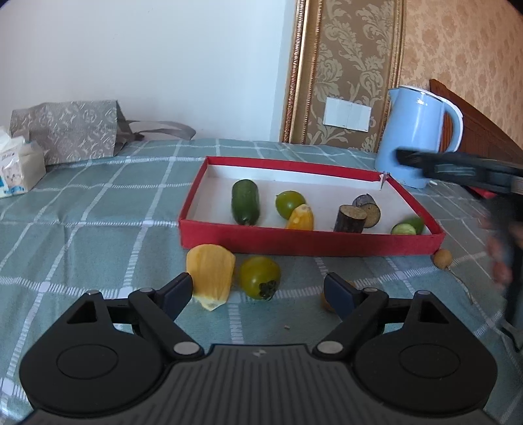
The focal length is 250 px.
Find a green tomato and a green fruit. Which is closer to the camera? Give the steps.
Green tomato: pixel (260, 277), depth ≈ 17.5 cm
Green fruit: pixel (288, 203), depth ≈ 27.8 cm
Comparison: 17.5 < 27.8
Closer: green tomato
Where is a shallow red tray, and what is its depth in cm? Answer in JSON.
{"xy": [294, 242], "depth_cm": 22.9}
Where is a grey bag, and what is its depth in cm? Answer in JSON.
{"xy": [69, 131], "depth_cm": 36.1}
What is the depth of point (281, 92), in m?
0.66
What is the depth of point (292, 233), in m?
0.22
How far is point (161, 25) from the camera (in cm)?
51.6
